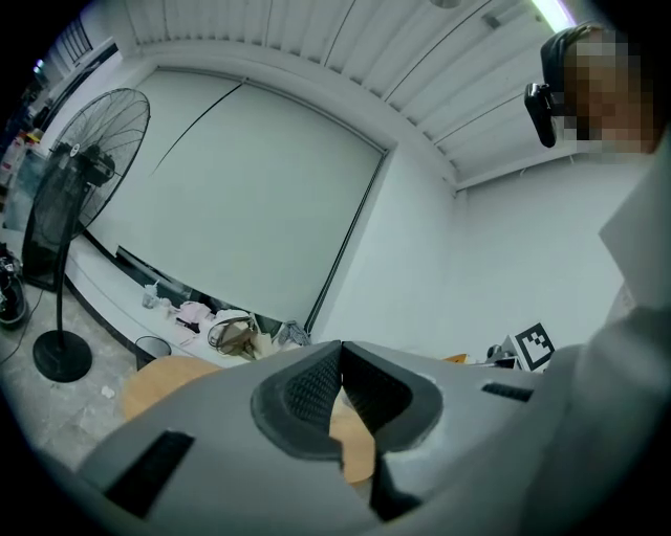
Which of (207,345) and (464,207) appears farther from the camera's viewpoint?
(464,207)

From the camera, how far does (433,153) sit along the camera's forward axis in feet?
4.484

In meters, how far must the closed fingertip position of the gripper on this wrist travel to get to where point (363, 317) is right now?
1.082

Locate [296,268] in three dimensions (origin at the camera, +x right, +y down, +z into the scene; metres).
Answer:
(-0.319, 0.020, 1.197)

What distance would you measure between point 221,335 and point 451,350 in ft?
5.782

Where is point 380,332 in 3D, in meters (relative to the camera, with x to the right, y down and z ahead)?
(0.339, 0.532, 1.185)

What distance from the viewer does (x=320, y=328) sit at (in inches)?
42.47

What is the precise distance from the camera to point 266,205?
1.084 m

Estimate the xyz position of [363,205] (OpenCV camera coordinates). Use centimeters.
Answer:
(23.6, -55.6, 139.1)

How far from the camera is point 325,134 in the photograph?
1.239m

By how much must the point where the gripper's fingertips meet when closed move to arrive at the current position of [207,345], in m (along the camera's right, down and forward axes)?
(-0.803, 0.436, 0.631)

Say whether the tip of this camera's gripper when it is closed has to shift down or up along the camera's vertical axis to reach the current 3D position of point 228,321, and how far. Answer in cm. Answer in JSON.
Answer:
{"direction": "down", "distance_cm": 30.2}

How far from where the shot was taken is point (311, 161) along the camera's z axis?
120.4 cm

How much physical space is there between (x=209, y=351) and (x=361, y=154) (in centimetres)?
202.7

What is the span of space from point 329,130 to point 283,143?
0.496 metres

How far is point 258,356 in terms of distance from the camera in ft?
2.893

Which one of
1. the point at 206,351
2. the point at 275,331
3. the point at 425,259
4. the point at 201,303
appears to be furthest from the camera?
the point at 425,259

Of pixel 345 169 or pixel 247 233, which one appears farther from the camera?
pixel 345 169

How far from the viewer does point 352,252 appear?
1159 millimetres

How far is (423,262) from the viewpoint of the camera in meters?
1.372

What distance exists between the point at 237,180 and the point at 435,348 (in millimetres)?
2208

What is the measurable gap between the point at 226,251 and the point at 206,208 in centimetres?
36.0

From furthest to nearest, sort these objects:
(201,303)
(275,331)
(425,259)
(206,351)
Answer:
(425,259) > (275,331) > (201,303) > (206,351)

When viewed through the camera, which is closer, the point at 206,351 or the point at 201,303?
the point at 206,351

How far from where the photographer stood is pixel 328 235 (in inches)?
50.68

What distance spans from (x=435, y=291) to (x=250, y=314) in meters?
1.669

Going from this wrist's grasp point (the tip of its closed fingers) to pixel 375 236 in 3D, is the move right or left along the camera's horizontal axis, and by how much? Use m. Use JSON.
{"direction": "right", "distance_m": 0.282}
